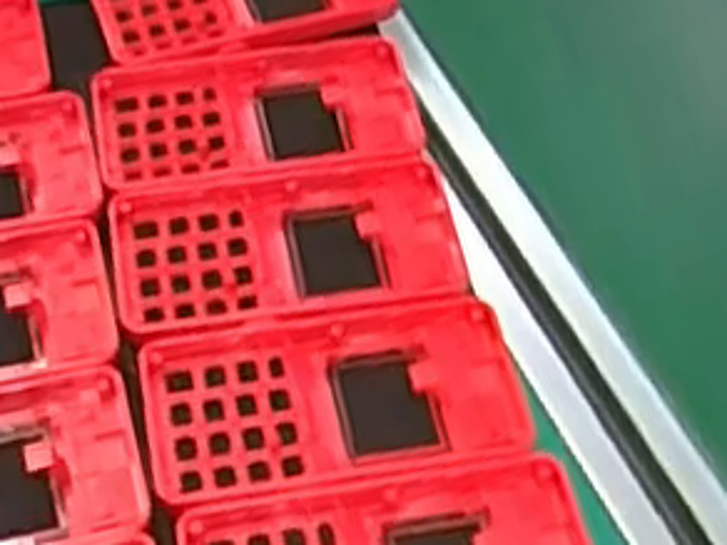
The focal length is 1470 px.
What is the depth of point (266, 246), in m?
0.52
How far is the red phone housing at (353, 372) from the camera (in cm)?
48.2
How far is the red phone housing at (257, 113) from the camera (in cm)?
56.9
